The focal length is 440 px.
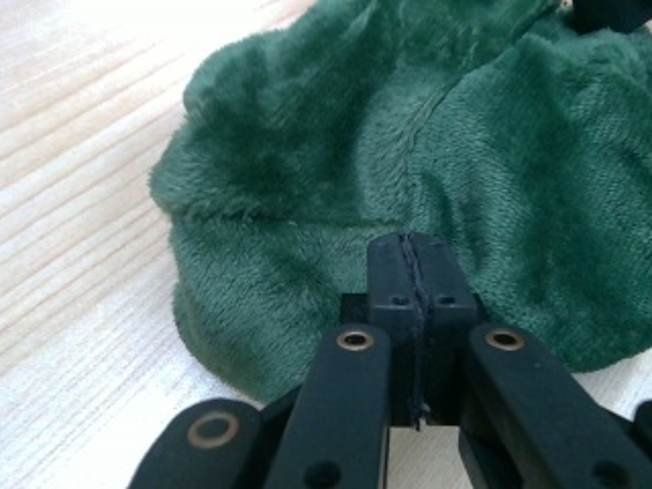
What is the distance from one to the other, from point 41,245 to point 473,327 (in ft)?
0.459

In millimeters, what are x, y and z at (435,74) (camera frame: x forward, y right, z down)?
(128, 32, -50)

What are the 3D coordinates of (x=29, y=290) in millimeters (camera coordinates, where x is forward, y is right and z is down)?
(142, -91, 14)

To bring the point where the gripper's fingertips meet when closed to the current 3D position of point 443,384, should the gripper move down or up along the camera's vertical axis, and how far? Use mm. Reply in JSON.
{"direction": "down", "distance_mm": 18}

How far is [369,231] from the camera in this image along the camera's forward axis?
0.350 ft

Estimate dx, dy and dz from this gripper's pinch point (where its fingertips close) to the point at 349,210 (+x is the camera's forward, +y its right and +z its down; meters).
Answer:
(0.007, -0.012, -0.015)

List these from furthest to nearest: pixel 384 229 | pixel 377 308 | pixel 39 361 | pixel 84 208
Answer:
1. pixel 84 208
2. pixel 39 361
3. pixel 384 229
4. pixel 377 308

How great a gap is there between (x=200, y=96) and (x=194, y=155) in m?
0.017

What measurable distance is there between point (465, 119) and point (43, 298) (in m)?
0.138

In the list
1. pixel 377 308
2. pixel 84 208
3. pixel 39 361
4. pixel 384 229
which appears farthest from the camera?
pixel 84 208

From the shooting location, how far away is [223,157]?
11.2cm

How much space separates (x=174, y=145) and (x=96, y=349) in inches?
2.68

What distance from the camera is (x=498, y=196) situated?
115mm

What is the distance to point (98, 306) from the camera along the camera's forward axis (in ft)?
0.466

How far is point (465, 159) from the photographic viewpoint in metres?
0.119

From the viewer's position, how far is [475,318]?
73mm

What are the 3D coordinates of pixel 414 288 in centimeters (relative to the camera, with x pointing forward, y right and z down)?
(8.0, 1.6, 0.8)

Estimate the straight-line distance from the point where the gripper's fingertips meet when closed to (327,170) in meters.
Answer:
0.034

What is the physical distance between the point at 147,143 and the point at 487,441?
153mm

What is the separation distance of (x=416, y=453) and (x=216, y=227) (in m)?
0.089

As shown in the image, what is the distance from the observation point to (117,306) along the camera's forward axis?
0.468ft

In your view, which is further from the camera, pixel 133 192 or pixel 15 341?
pixel 133 192

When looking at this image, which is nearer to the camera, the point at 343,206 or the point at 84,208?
the point at 343,206

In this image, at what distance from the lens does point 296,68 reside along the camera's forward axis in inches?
4.73

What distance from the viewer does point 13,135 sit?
0.165 m

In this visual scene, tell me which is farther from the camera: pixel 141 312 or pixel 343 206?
pixel 141 312

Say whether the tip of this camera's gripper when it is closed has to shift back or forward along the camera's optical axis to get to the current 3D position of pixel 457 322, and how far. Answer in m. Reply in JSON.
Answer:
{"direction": "back", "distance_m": 0.039}
